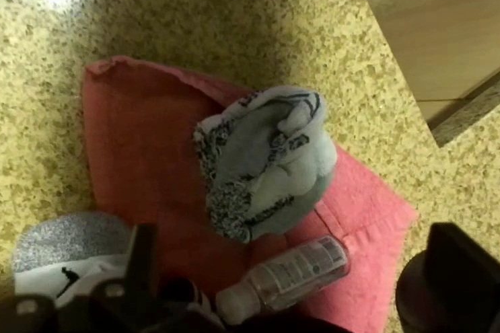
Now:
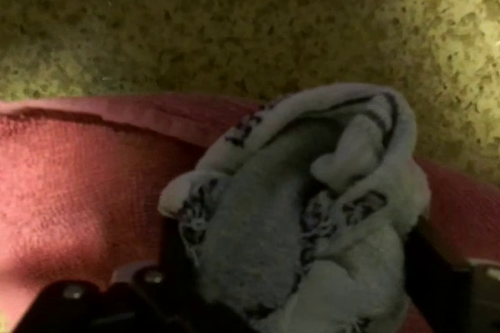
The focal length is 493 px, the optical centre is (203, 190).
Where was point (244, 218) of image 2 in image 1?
[247, 138]
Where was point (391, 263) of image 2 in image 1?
[309, 171]
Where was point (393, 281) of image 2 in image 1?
[308, 180]
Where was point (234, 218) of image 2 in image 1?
[243, 137]
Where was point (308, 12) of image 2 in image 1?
[284, 50]
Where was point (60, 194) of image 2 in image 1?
[142, 115]
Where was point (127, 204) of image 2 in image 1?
[177, 128]
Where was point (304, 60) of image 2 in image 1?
[278, 74]
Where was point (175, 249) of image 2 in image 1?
on the gripper
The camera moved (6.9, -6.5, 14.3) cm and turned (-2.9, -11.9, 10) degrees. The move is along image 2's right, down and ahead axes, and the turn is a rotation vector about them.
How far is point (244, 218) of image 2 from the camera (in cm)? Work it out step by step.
Same point in image 1: (247, 138)
Lens distortion: small
With the camera's turn undone = (247, 138) rotated by (2.9, 11.9, -10) degrees = (341, 94)
Parallax in y = 94 - 218 = -124 px
Pixels from centre = 94 - 190 = -96 px
Depth = (focal length * move down - pixels from centre * move ahead) / parallax = (493 * (-6.5) - (-96) * 14.3) / (-124) = (-3204.5 - (-1372.8)) / (-124) = -1831.7 / (-124) = 14.8 cm
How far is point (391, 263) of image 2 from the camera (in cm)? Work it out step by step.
Same point in image 1: (309, 171)
Lens distortion: small
With the camera's turn undone = (309, 171) rotated by (2.9, 11.9, -10) degrees = (415, 115)
Parallax in y = 115 - 263 = -148 px
Pixels from centre = 115 - 190 = -75 px
Depth = (focal length * move down - pixels from centre * move ahead) / parallax = (493 * (-6.5) - (-75) * 14.3) / (-148) = (-3204.5 - (-1072.5)) / (-148) = -2132 / (-148) = 14.4 cm
